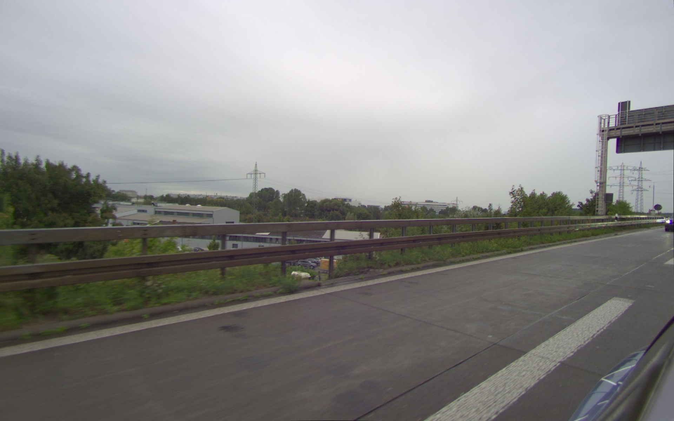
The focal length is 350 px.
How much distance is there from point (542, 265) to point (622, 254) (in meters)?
4.74

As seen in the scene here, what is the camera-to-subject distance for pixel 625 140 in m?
30.2

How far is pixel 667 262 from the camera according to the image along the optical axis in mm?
9699

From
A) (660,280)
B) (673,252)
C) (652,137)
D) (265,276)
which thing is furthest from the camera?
(265,276)

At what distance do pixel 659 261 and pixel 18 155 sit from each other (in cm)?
4534

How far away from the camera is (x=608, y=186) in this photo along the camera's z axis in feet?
99.7

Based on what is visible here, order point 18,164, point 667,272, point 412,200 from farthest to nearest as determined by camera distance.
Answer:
1. point 18,164
2. point 412,200
3. point 667,272

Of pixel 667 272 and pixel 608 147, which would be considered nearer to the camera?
pixel 667 272

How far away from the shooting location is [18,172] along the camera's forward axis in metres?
31.6

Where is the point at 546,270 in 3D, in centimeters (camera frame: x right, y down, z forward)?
(514, 149, 839)

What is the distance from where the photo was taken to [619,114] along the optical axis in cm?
2974

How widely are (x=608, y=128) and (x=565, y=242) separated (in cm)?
2181

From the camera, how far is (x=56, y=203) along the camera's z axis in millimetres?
31572

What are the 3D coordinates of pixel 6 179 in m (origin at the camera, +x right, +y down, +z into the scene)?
(-29.74, -2.42, 31.79)

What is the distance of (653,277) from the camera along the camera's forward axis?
7.54 metres

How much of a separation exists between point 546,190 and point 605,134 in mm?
53184

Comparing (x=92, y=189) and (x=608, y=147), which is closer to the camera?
(x=608, y=147)

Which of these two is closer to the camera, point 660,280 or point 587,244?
point 660,280

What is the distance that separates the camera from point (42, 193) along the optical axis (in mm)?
31147

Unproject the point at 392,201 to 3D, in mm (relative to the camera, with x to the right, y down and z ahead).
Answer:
(4307, -378, 25024)

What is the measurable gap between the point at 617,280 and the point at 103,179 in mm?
43206

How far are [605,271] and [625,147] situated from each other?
2960cm

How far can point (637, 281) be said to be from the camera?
23.3ft
